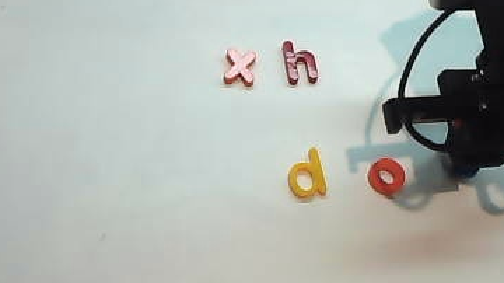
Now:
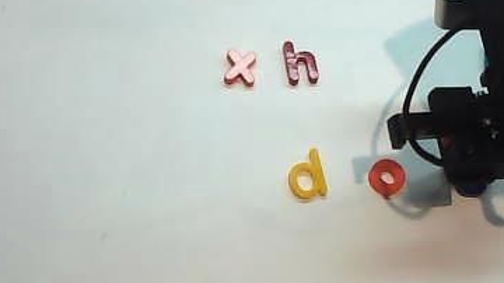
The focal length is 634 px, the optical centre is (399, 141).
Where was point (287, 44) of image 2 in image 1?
[287, 43]
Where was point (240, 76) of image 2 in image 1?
[239, 75]
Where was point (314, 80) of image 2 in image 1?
[313, 80]
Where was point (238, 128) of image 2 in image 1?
[237, 127]
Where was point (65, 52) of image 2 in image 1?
[64, 52]
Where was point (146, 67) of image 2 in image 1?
[145, 67]
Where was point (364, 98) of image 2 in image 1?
[362, 96]
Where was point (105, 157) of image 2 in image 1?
[105, 157]
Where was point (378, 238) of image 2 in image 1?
[378, 237]
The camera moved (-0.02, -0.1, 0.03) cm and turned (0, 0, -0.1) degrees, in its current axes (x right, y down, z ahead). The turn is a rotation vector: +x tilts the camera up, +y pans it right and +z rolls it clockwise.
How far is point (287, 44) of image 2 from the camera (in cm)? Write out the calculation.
In image 1: (287, 43)
Lens distortion: small
With the camera's turn undone = (287, 43) rotated by (0, 0, 0.1) degrees = (287, 43)
Shift in y = 43 − 44 = -1 px, too small to triangulate
Depth ≈ 44.7 cm
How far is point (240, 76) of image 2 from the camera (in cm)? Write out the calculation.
In image 1: (239, 75)
Lens distortion: small
With the camera's turn undone = (239, 75) rotated by (0, 0, 0.1) degrees = (239, 75)
Shift in x = 239 − 240 = -1 px, too small to triangulate
Depth ≈ 43.2 cm
